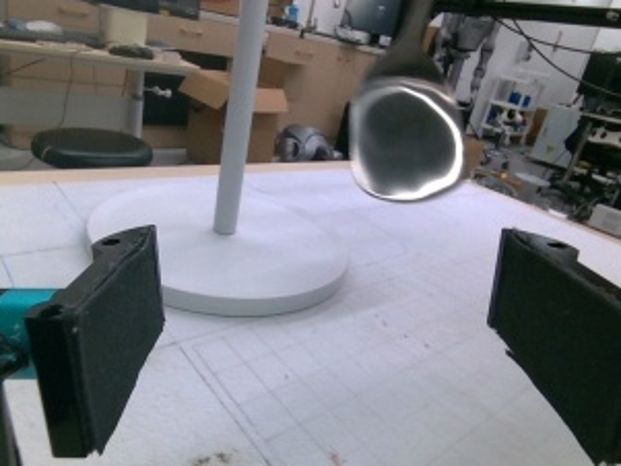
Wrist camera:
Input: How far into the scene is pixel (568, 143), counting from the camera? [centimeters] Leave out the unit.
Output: 385.1
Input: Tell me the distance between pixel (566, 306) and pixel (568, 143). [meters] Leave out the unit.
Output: 4.382
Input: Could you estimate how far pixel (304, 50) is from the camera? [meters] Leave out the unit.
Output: 2.866
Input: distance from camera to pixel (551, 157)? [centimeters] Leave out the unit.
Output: 396.2
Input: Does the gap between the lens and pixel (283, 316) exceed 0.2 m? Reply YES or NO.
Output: YES
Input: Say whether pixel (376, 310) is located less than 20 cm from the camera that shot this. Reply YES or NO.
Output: NO
